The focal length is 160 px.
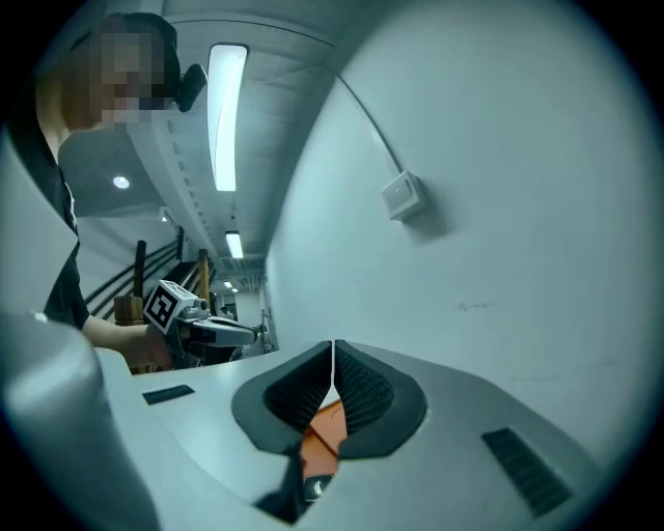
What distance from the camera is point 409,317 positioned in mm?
372

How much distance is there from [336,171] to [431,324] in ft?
2.194

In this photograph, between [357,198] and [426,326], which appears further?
[357,198]

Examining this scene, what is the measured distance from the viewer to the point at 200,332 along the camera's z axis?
7.49 inches

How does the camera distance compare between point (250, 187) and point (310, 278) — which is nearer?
point (310, 278)

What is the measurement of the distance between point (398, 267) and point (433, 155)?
0.287 m

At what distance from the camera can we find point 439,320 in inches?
11.82

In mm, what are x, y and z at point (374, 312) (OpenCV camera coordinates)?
(138, 156, 491)

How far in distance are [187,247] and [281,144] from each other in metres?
2.707

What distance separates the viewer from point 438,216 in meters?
0.293

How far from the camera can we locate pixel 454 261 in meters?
0.270

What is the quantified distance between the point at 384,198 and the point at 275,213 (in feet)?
6.635

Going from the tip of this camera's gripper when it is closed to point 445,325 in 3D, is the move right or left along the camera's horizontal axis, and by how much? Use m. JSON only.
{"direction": "right", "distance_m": 0.255}

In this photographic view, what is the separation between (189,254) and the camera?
105.74 inches

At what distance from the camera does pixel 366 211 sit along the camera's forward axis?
0.495 m

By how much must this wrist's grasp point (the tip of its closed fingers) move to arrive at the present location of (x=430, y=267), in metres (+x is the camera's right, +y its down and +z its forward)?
(0.229, -0.048, 0.215)

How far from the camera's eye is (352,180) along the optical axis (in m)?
0.545

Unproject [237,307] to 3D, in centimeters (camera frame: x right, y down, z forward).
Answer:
(-263.9, 119.3, 392.9)

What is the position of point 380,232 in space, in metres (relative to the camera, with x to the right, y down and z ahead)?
(0.145, -0.095, 0.451)

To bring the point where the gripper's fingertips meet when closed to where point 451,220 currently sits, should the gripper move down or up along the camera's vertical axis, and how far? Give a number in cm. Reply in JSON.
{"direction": "up", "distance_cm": 14.4}

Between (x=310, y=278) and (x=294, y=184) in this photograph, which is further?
(x=294, y=184)

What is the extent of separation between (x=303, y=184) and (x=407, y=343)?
1089mm

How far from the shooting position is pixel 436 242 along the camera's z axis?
0.304 meters

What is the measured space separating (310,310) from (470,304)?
3.043ft

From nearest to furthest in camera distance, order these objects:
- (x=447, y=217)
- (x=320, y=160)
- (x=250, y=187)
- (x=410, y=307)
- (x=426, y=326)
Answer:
(x=447, y=217) < (x=426, y=326) < (x=410, y=307) < (x=320, y=160) < (x=250, y=187)

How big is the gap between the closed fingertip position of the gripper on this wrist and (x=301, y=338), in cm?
137.3

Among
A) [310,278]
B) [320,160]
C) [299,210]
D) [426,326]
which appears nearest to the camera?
[426,326]
